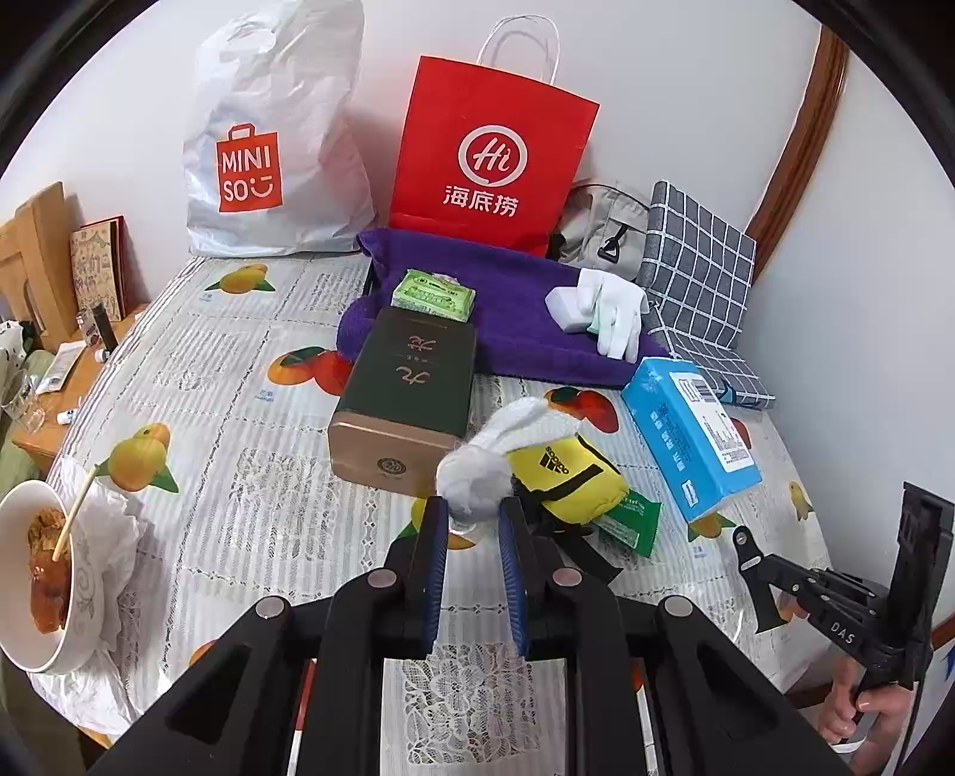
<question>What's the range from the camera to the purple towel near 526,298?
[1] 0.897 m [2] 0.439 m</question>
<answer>[2]</answer>
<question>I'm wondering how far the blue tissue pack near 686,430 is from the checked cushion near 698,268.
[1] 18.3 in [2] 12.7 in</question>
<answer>[2]</answer>
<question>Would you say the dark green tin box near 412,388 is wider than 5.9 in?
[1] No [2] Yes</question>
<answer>[1]</answer>
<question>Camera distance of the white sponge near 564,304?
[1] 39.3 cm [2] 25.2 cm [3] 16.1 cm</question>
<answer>[1]</answer>
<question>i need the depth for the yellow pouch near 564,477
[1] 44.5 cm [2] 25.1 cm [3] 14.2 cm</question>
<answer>[2]</answer>
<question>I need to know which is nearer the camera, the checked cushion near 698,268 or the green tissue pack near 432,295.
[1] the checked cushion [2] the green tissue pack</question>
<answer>[2]</answer>
